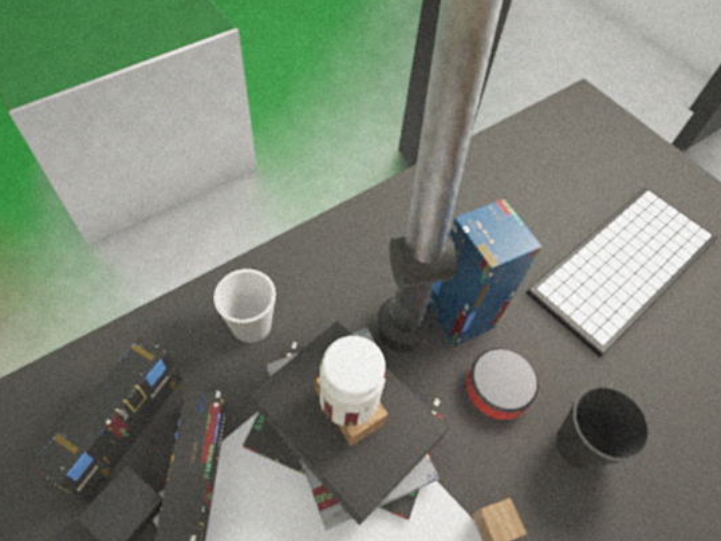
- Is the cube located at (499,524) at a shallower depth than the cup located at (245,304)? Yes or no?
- yes
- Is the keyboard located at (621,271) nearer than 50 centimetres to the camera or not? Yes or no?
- no
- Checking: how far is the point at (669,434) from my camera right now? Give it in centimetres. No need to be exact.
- 74 centimetres
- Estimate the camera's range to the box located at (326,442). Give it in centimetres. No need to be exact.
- 63 centimetres
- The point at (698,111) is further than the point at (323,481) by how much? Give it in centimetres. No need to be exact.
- 150 centimetres
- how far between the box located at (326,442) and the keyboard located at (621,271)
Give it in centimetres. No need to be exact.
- 50 centimetres
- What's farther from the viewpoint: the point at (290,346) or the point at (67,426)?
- the point at (290,346)
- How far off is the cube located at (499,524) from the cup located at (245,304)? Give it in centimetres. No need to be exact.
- 41 centimetres
